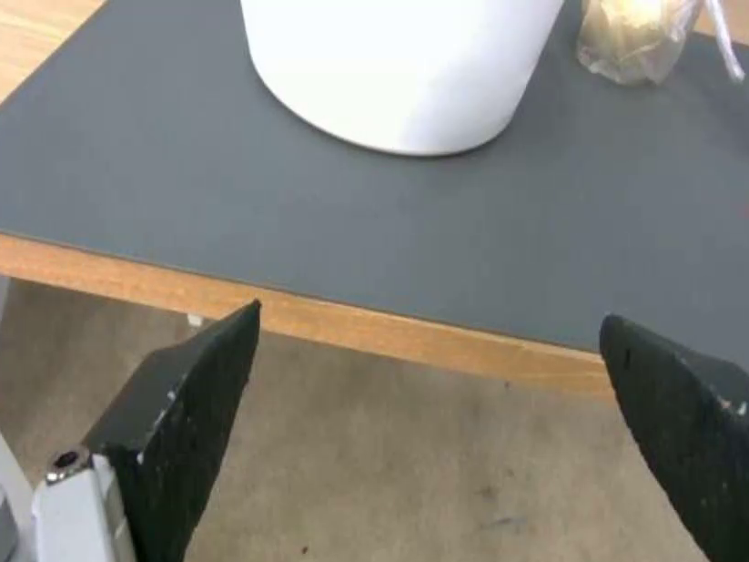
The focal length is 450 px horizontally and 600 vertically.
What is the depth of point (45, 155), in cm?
21.1
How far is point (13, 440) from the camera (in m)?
0.842
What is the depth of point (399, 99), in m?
0.232
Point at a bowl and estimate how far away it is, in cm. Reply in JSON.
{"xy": [404, 75], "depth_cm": 22.3}
